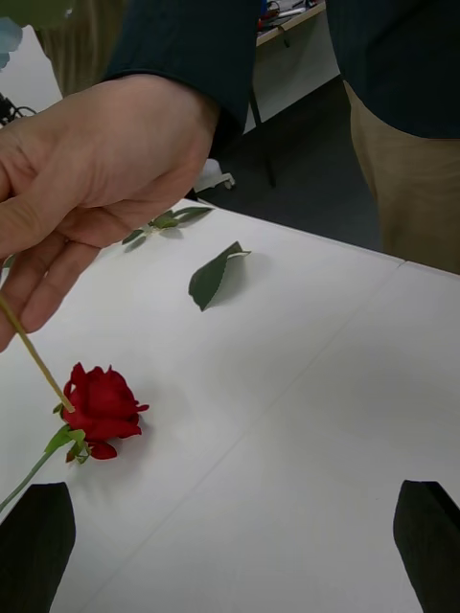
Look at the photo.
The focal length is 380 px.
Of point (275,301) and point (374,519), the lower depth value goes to point (374,519).
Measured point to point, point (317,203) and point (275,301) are 1661 mm apart.
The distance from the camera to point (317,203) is 1946 mm.
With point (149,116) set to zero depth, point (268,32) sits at 1567 mm.
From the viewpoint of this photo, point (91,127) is 158 mm away.
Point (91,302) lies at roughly 551 mm from the camera.
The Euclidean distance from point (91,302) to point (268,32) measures 1797 mm.
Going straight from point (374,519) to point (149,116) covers 281 mm.
